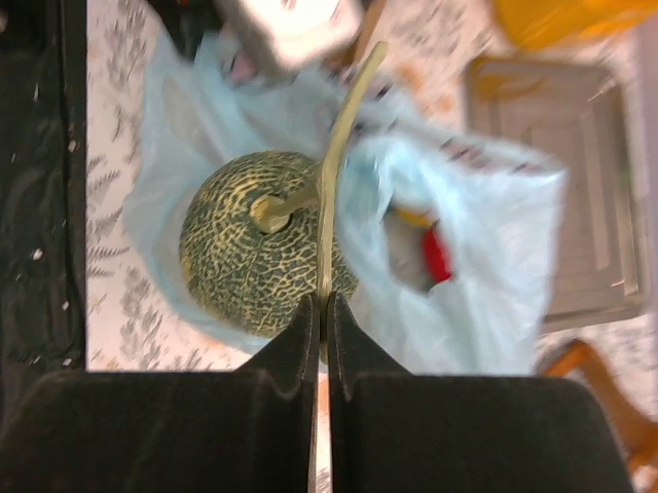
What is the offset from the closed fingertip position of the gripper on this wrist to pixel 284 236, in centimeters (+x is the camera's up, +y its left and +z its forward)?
(2.6, 2.0, 4.6)

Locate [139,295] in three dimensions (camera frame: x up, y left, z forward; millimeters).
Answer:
(-42, 180, 380)

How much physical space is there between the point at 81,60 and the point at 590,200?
0.615m

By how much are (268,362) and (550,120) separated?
0.566 m

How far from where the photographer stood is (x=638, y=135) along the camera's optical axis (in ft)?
1.862

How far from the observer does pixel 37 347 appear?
35.7 centimetres

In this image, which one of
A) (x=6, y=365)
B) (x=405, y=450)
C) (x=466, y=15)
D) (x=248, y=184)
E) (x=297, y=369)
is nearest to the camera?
(x=405, y=450)

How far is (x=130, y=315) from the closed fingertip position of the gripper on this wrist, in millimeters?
297

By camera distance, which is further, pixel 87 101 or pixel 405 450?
pixel 87 101

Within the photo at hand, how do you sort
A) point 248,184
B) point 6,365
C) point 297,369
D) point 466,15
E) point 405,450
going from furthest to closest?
point 466,15 → point 6,365 → point 248,184 → point 297,369 → point 405,450

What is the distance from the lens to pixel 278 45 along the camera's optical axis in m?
0.142

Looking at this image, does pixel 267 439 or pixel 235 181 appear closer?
pixel 267 439

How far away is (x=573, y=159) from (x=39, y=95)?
614mm

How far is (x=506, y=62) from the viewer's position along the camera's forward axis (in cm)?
50.4

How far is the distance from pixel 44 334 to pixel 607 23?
2.189ft

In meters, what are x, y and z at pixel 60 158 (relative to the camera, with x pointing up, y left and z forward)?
(0.086, 0.250, 0.372)

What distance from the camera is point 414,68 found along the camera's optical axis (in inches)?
18.65

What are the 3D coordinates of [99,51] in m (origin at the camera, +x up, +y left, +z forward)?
(0.191, 0.220, 0.382)

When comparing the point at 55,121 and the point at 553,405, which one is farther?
the point at 55,121

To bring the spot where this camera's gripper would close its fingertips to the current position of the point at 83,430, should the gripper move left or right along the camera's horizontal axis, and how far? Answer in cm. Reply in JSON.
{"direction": "left", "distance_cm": 1.8}

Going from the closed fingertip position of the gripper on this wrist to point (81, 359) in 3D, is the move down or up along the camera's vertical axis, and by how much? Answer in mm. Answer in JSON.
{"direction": "down", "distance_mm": 81}

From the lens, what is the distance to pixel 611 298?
534 millimetres

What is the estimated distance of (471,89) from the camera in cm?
48.9

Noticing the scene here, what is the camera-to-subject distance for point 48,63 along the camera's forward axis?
373 millimetres

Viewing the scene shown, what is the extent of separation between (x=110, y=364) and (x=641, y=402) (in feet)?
2.156

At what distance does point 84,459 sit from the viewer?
3.0 cm

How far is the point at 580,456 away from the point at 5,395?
0.450m
